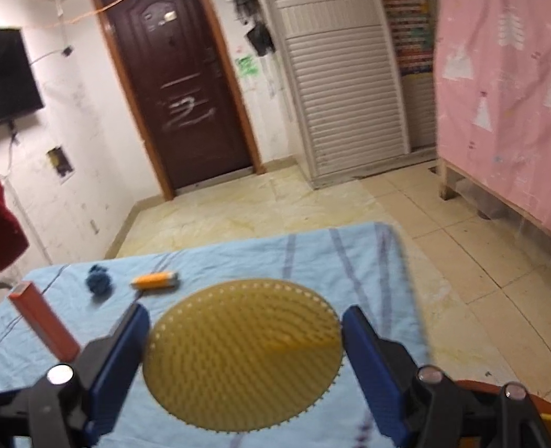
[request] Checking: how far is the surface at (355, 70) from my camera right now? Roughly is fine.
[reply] ~1.87 m
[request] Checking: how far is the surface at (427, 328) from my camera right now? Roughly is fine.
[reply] ~1.05 m
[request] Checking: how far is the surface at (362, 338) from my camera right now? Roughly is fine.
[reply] ~0.10 m
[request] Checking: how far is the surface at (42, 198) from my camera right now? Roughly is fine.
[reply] ~1.41 m
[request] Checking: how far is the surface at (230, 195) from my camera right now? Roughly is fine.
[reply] ~2.49 m
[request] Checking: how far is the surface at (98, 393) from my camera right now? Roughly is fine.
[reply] ~0.06 m
